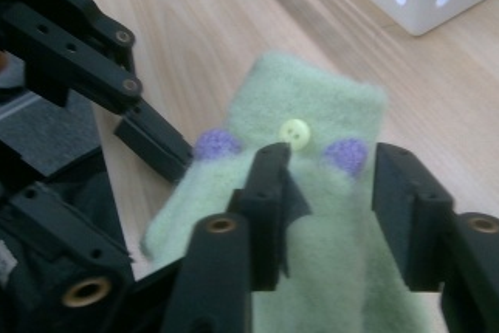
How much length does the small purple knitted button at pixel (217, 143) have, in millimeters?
13 mm
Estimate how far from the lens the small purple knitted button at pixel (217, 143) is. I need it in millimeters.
96 mm
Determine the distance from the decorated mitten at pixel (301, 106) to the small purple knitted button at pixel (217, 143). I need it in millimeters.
27 mm
